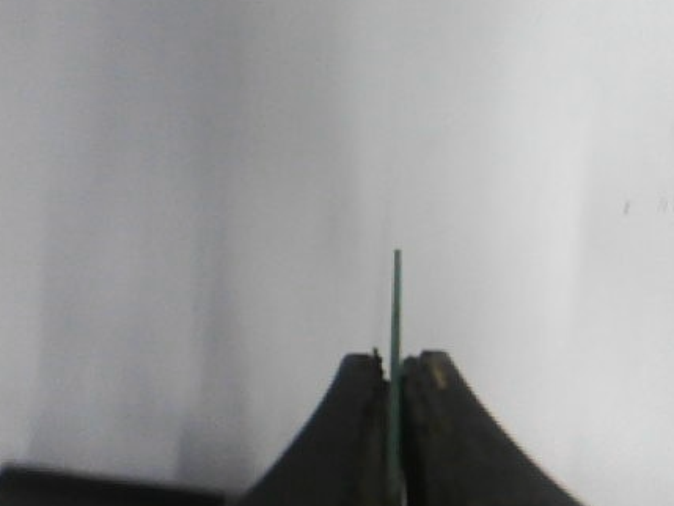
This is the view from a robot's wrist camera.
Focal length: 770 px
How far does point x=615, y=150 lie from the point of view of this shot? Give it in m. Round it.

Somewhere near 0.27 m.

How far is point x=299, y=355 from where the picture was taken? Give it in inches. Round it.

It's roughly 12 in from the lens.

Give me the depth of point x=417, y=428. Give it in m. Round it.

About 0.10 m.

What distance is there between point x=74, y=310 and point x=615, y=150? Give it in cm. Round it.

I get 21 cm.

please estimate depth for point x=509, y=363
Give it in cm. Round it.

Maybe 28 cm.

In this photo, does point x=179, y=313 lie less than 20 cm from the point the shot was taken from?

No.

